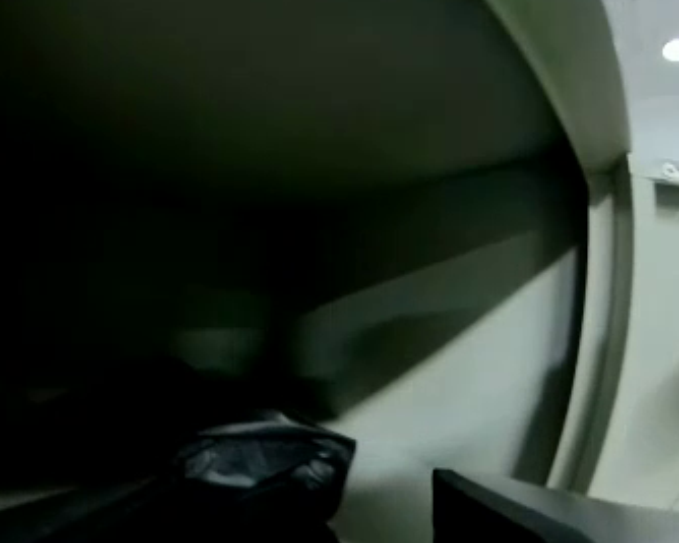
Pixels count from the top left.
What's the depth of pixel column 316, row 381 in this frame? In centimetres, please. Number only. 33.9
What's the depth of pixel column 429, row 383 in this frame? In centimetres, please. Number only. 23.2
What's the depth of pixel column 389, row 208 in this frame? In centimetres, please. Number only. 28.5
